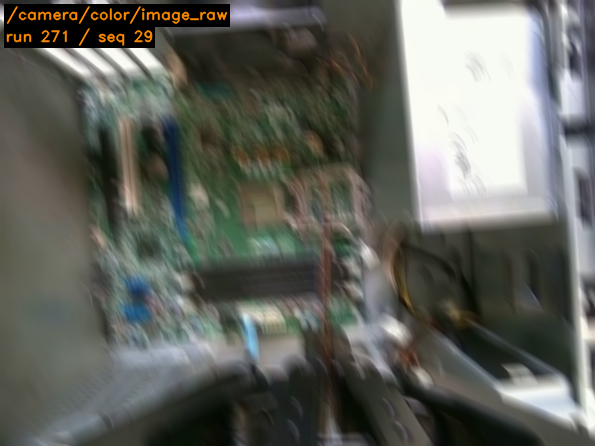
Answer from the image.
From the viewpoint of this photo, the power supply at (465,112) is 200 mm away.
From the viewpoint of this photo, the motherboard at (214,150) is 340 mm away.
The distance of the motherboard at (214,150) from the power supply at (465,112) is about 219 mm.
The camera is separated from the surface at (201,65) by 250 mm.
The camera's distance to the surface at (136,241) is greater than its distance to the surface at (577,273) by 147 mm.
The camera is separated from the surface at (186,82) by 321 mm.
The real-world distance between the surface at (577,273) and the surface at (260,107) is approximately 271 mm.
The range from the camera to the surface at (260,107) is 341 mm.
